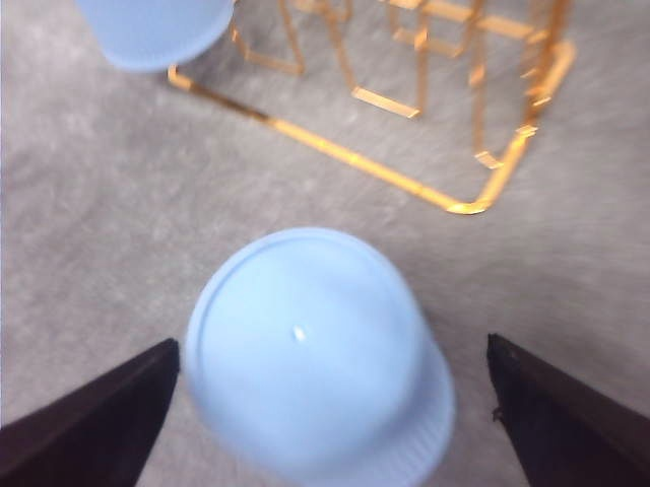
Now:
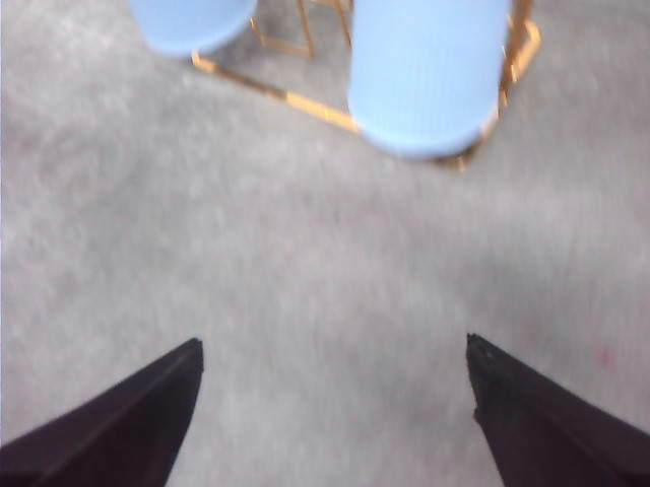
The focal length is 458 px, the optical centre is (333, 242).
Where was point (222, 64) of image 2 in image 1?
[201, 82]
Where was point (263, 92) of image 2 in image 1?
[246, 115]
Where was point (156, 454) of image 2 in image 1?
on the gripper
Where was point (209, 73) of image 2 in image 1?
[186, 92]
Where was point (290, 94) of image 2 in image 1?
[277, 118]
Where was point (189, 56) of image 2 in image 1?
[165, 71]
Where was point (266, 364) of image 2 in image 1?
[232, 460]
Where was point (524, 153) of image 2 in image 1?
[554, 197]
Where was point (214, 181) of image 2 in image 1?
[184, 220]
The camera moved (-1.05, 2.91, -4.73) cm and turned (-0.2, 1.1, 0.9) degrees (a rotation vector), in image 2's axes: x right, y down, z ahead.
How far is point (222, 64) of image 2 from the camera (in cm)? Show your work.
In image 1: (201, 82)
Lens distortion: small
With the camera's turn undone = (201, 82) rotated by (0.2, -1.1, -0.9) degrees = (189, 81)
Parallax in x = 189 − 222 = -33 px
Pixels from centre = 189 − 333 = -144 px
Depth = (focal length × move right − pixels from centre × move ahead) / parallax = (458 × (-1.05) − (-144) × (-4.73)) / (-33) = (-480.9 − 681.12) / (-33) = -1162.02 / (-33) = 35.2 cm
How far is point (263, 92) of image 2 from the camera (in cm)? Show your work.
In image 1: (246, 115)
Lens distortion: small
With the camera's turn undone = (246, 115) rotated by (0.2, -1.1, -0.9) degrees = (235, 114)
Parallax in x = 235 − 263 = -28 px
Pixels from centre = 235 − 333 = -98 px
Depth = (focal length × move right − pixels from centre × move ahead) / parallax = (458 × (-1.05) − (-98) × (-4.73)) / (-28) = (-480.9 − 463.54) / (-28) = -944.44 / (-28) = 33.7 cm
